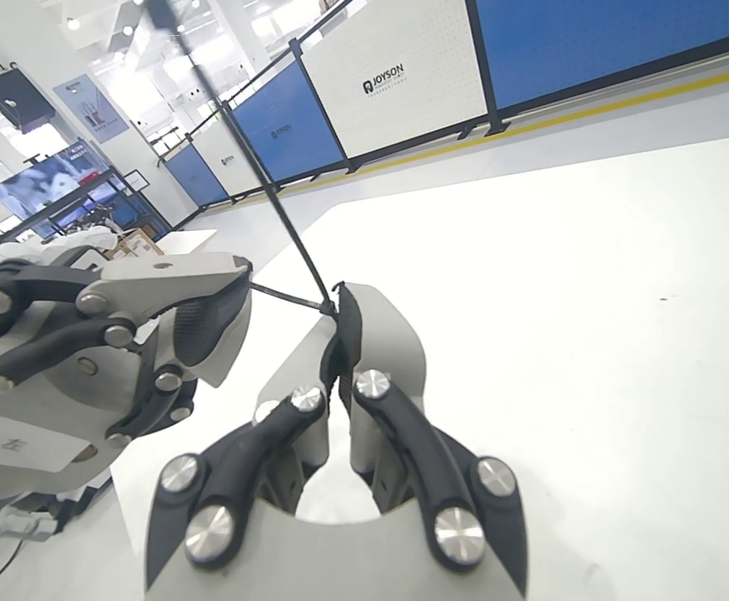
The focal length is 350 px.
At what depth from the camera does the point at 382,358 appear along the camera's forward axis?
104 mm

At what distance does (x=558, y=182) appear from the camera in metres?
0.398

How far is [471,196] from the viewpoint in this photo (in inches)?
18.29

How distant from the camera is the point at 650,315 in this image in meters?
0.229

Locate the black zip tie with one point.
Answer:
(294, 238)

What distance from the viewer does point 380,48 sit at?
233.8cm

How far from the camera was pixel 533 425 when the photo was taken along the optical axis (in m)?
0.207

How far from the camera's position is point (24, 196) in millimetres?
3764

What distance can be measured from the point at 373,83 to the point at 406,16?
0.454 m

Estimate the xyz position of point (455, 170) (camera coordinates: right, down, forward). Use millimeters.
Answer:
(572, -802, 2115)

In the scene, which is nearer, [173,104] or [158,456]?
[158,456]

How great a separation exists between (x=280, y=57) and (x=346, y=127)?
31.39 inches

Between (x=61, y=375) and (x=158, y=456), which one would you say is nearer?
(x=61, y=375)

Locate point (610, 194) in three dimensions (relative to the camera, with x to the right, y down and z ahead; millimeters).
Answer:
(242, -103, 340)

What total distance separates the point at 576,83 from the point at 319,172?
219.7 centimetres

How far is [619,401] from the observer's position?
0.197 meters

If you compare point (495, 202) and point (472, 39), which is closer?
point (495, 202)

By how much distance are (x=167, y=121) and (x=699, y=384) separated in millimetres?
6199
